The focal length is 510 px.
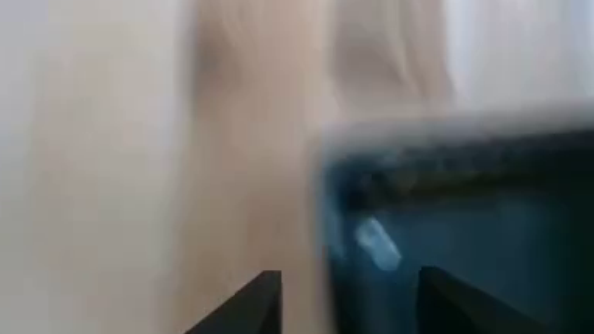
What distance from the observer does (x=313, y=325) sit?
150 millimetres

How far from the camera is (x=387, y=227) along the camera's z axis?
0.15 meters

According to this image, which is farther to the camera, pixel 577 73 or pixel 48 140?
pixel 577 73

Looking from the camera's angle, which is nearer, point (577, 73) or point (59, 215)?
point (59, 215)

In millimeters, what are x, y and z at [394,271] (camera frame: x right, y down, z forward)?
(30, 33, 154)

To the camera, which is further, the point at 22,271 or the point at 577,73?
the point at 577,73

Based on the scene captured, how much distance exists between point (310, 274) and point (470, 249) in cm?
5.2

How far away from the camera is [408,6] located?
165 mm

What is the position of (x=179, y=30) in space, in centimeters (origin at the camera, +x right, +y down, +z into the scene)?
(-3.6, -4.1, 15.5)

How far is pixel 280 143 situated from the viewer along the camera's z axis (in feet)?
0.51

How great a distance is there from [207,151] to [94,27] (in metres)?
0.05

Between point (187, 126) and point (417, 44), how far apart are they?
78 millimetres

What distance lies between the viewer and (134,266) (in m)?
0.15

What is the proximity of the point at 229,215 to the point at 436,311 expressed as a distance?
0.08 m

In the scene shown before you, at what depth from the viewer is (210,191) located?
15.1 cm

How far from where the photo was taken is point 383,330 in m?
0.15

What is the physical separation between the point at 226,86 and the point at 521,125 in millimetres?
97

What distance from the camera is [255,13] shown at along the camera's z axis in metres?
0.16

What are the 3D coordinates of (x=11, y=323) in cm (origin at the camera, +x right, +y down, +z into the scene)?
(-8.2, 4.5, 14.0)

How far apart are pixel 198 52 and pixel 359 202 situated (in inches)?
2.66

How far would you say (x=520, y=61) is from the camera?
6.62 inches
